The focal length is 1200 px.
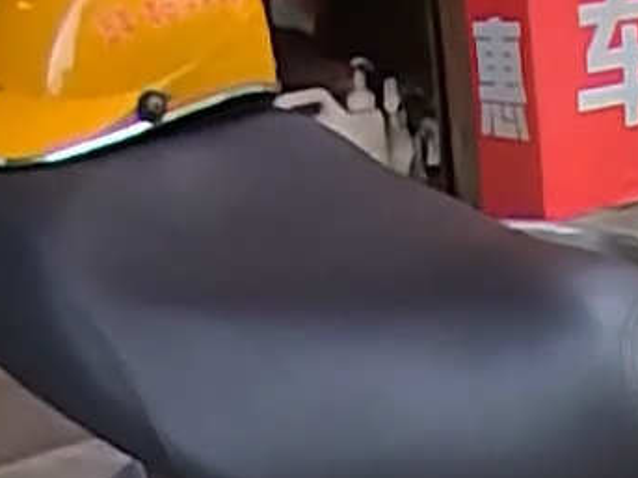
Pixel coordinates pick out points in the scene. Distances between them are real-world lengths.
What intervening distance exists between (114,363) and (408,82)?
3.327 ft

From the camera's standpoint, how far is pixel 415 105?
1.708 meters

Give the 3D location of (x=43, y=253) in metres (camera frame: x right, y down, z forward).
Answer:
(-0.167, 0.010, 0.760)

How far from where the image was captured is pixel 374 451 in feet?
2.419

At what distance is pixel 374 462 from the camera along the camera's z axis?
73.5 cm

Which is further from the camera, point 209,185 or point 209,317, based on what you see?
point 209,185

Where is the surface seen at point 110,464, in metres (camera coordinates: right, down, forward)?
(-0.197, 0.215, 1.165)

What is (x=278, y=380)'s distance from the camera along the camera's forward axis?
29.58 inches

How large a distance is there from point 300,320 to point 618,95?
0.878 metres

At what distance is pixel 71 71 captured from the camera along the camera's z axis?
0.895 m

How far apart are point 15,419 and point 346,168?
65.4 cm

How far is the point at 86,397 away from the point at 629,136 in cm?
99.5

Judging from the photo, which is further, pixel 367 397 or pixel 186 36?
pixel 186 36

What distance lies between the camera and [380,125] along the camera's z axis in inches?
64.60

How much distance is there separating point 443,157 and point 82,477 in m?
0.766

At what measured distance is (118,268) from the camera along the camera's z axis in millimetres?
786

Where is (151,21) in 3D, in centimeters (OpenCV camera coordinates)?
(-12.1, -16.0, 91.4)

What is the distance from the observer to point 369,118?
162.1 centimetres

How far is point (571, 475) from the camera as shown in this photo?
68.7 centimetres

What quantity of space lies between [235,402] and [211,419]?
0.018 meters
